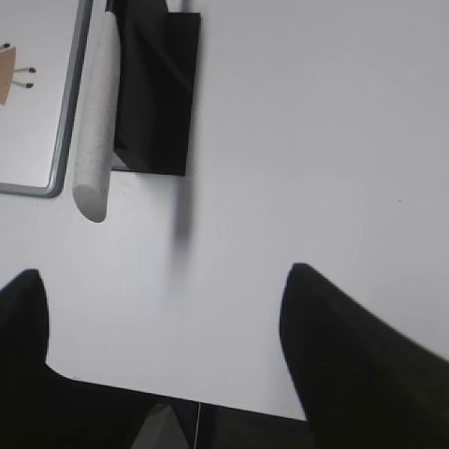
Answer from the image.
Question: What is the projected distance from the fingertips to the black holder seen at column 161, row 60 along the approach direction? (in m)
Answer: 0.273 m ahead.

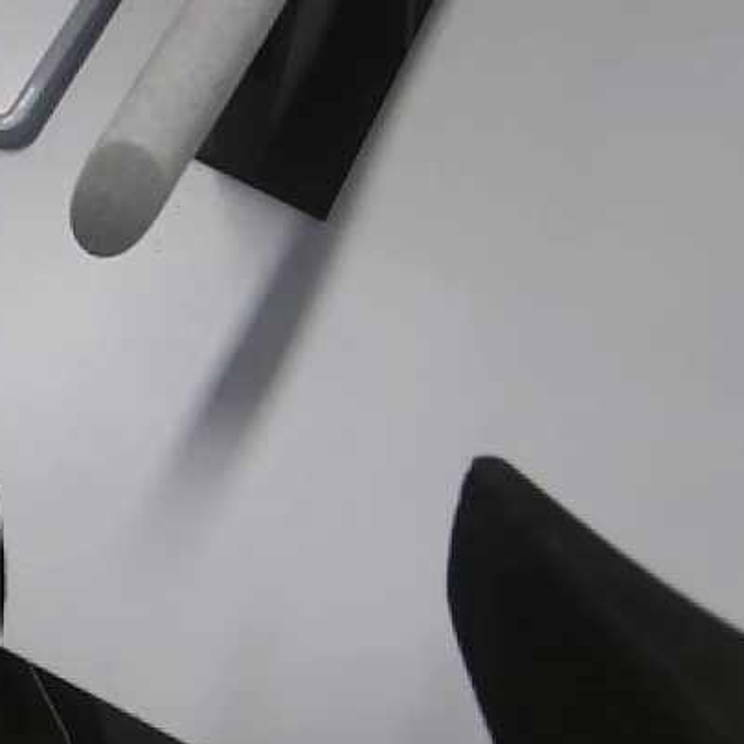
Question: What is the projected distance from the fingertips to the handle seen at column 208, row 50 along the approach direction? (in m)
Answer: 0.093 m ahead.

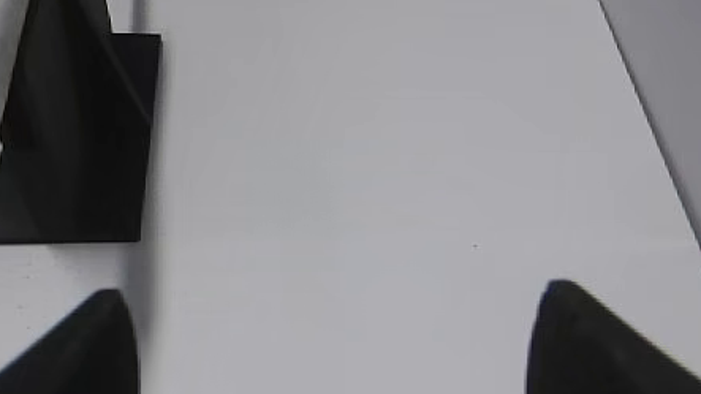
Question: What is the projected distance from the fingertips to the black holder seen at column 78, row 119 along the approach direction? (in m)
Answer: 0.271 m ahead.

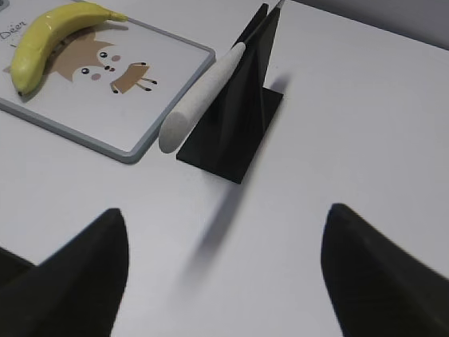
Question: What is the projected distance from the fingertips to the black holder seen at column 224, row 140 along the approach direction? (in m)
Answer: 0.270 m ahead.

